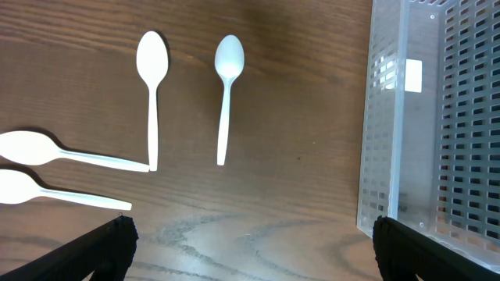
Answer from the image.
Which side of the image has the container at column 430, row 175 in it, left or right? -> Right.
Panning which way, right or left, would be a mistake if you want the container at column 430, row 175 centred in the shot? -> Left.
Could a small rightward step, from the camera's view, help line the gripper up with the white plastic spoon at column 28, row 147? -> No.
